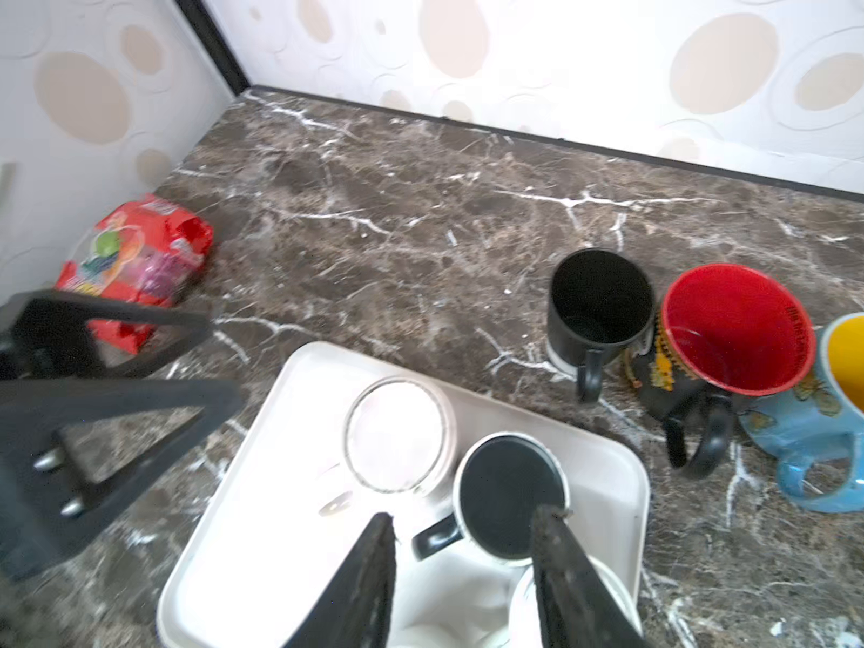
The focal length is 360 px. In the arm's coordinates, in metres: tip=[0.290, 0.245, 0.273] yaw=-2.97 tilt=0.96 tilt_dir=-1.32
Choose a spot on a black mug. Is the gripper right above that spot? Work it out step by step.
Black mug: pixel (510, 497)
Where the gripper would land: (486, 526)
Error right in the image ~ 0.017 m
Error up in the image ~ 0.016 m
Image right, in the arm's axes = (cos(yaw), sin(yaw)) = (cos(-2.97), sin(-2.97)) = (-0.985, -0.171)
Image up, in the arm's axes = (-sin(yaw), cos(yaw)) = (0.171, -0.985)
Move = error right * image right + error up * image up = 0.017 * (-0.985, -0.171) + 0.016 * (0.171, -0.985) = (-0.014, -0.019) m
New position = tip + move = (0.290, 0.245) + (-0.014, -0.019) = (0.276, 0.226) m
Length of the move = sqrt((-0.014)**2 + (-0.019)**2) = 0.024 m
Lined up (within 0.02 m)? 0.024 >= 0.02, so no
